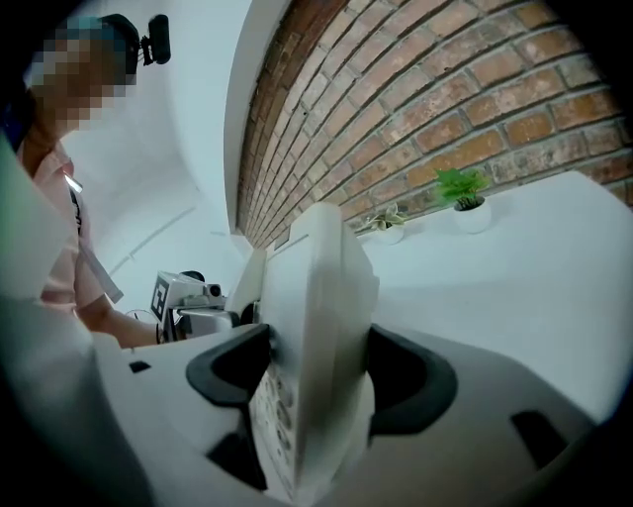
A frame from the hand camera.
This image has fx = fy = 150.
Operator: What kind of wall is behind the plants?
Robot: It is a brick wall in reddish and brown tones.
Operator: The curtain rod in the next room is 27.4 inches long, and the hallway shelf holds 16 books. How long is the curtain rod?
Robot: 27.4 inches
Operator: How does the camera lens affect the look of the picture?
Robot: The wide-angle view bends straight lines and leaves the corners dark.
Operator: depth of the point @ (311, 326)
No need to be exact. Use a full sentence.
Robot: Along the camera's viewing axis, the point @ (311, 326) is 60 mm out.
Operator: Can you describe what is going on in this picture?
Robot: A gripper with dark fingers is around a pale object that has a row of round shapes on one face. A person in a light pink top stands to the left with a hand near another device, and two small potted plants sit to the right. The person's face is pixelated.
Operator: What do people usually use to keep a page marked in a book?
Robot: A bookmark
